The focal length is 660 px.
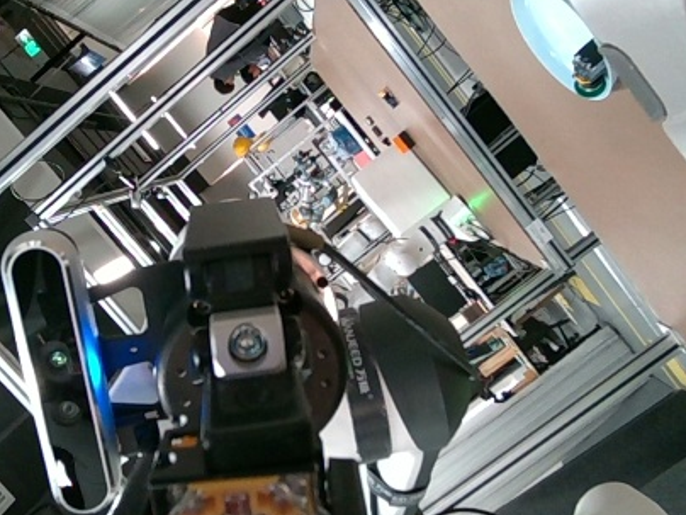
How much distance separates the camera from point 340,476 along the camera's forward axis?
145 mm

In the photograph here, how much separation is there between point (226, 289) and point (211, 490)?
0.044 m

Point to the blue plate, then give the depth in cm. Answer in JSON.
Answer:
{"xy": [547, 29], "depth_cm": 88.3}

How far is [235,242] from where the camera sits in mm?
150

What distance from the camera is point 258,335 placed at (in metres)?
0.153

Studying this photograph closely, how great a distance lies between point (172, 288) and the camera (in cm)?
22.8

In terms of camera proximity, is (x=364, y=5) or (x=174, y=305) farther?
(x=364, y=5)

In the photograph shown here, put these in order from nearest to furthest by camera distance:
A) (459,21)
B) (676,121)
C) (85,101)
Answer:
(676,121)
(459,21)
(85,101)

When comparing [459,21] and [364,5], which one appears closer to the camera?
[459,21]

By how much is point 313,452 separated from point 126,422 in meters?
0.110

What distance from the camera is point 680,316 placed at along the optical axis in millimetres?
1317

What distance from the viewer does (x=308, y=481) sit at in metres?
0.138

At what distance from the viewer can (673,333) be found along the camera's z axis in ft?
4.627

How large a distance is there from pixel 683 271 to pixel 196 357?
1.118m

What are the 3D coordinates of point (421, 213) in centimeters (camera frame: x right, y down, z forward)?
(31.5, -18.0, 269.7)

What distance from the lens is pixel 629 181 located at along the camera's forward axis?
1.041 meters

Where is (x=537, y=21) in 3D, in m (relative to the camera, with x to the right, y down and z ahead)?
(0.258, -0.315, 0.892)

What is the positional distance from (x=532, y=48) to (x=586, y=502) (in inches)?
23.82
